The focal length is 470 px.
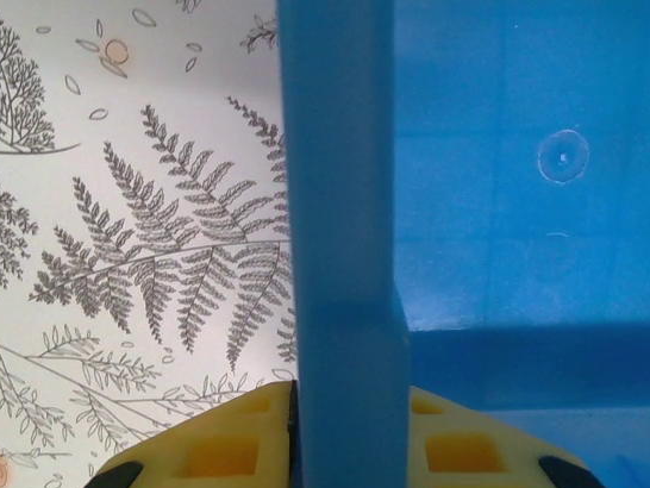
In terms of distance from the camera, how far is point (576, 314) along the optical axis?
159 millimetres

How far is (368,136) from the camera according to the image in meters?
0.049

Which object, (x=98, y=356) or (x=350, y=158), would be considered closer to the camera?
(x=350, y=158)

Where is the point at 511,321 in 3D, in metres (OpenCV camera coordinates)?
(0.065, 0.027, 0.161)

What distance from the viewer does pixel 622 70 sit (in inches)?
5.29

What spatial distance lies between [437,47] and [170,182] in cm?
9.8

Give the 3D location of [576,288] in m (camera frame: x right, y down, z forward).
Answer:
(0.086, 0.015, 0.157)

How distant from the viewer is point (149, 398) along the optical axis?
0.630ft

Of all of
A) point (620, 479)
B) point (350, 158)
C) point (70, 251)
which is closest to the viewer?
point (350, 158)

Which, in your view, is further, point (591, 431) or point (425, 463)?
point (591, 431)

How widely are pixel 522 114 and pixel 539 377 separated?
0.094m

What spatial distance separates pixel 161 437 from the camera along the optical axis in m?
0.070

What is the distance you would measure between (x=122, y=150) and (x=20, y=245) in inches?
2.24

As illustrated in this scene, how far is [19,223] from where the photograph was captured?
17.1 centimetres

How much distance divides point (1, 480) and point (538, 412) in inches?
9.21

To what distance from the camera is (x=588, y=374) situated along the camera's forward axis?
0.166 m

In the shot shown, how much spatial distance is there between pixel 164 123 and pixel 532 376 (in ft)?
0.517

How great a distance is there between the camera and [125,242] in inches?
6.73

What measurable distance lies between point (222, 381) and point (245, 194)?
0.255 ft

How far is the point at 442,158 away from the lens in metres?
0.144

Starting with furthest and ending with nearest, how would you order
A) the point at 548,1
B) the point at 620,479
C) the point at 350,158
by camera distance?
1. the point at 620,479
2. the point at 548,1
3. the point at 350,158

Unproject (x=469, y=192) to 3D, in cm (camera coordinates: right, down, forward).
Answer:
(4.6, -1.7, 14.7)
